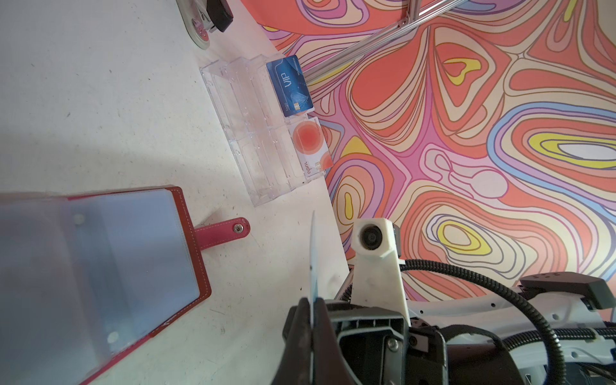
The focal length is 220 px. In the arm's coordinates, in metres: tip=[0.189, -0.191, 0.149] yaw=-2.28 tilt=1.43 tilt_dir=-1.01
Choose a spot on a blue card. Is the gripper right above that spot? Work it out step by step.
Blue card: pixel (289, 86)
Spot straight below the gripper: (114, 346)
Gap right in the picture ≈ 0.025 m
Gap up in the picture ≈ 0.341 m
Picture right, in the arm's axes = (cos(yaw), sin(yaw)) = (cos(-2.28), sin(-2.28)) = (-0.651, -0.759)
Picture up, in the arm's axes = (-sin(yaw), cos(yaw)) = (0.759, -0.651)
Move = gap right × picture right + gap up × picture up = 0.025 × (-0.651, -0.759) + 0.341 × (0.759, -0.651) = (0.243, -0.241) m
Target = tip + move = (0.189, -0.191) + (0.243, -0.241) = (0.432, -0.432) m
Length of the move = √(0.243² + (-0.241)²) = 0.342 m
Lined up (within 0.02 m)? 0.342 ≥ 0.02, so no
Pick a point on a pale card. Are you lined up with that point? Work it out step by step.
Pale card: pixel (311, 146)
Spot straight below the gripper: (114, 346)
Gap right in the picture ≈ 0.107 m
Gap up in the picture ≈ 0.283 m
Picture right, in the arm's axes = (cos(yaw), sin(yaw)) = (cos(-2.28), sin(-2.28)) = (-0.651, -0.759)
Picture up, in the arm's axes = (-sin(yaw), cos(yaw)) = (0.759, -0.651)
Move = gap right × picture right + gap up × picture up = 0.107 × (-0.651, -0.759) + 0.283 × (0.759, -0.651) = (0.145, -0.265) m
Target = tip + move = (0.189, -0.191) + (0.145, -0.265) = (0.334, -0.456) m
Length of the move = √(0.145² + (-0.265)²) = 0.302 m
Lined up (within 0.02 m)? 0.302 ≥ 0.02, so no
